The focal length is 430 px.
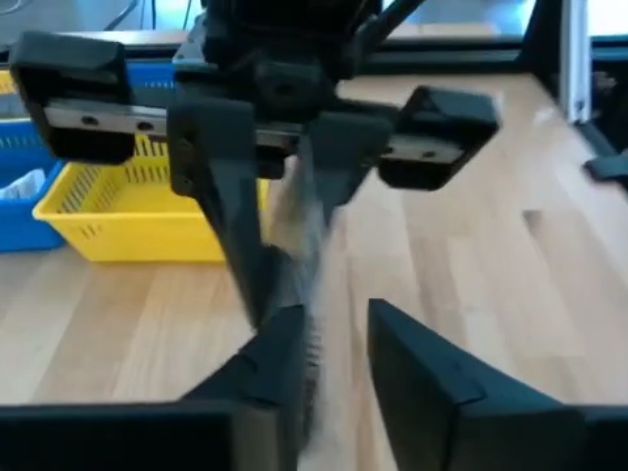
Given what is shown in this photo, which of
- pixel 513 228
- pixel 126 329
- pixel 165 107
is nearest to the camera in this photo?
pixel 165 107

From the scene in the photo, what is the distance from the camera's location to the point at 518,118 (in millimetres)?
450

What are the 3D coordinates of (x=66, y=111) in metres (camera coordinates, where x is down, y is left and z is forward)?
(-0.046, 0.093, 0.154)

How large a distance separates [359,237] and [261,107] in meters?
0.174

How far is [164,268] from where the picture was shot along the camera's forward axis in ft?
1.006

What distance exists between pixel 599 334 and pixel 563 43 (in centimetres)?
33.9

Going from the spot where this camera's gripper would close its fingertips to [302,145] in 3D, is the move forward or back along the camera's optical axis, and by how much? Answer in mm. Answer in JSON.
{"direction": "forward", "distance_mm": 53}

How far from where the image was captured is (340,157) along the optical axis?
0.525ft

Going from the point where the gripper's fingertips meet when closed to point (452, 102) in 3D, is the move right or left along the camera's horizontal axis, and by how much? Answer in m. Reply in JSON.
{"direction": "right", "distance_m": 0.050}

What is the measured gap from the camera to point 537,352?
0.256 m

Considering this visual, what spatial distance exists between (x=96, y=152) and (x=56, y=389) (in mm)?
151

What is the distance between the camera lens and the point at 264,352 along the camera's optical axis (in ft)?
0.247

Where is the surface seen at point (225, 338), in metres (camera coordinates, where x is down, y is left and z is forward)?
(0.065, 0.056, 0.266)

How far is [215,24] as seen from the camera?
0.167m

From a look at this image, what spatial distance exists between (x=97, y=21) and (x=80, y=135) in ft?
12.010

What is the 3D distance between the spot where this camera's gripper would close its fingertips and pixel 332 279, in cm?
18.9

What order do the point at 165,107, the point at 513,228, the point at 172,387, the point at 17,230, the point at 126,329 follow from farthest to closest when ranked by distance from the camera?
the point at 513,228 → the point at 17,230 → the point at 126,329 → the point at 172,387 → the point at 165,107

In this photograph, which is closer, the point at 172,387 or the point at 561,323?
the point at 172,387

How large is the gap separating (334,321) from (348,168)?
0.138m

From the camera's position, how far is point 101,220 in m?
0.270

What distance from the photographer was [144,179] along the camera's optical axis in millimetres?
371

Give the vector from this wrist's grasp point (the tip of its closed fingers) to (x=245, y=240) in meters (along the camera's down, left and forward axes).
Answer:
(-0.019, 0.028, 0.028)

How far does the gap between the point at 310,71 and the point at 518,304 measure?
0.209m

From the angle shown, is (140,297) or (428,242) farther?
(428,242)

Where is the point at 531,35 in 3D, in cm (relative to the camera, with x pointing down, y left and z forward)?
(-22.9, -24.9, 49.6)

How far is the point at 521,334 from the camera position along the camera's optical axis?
10.45 inches

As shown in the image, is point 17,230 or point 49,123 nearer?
point 49,123
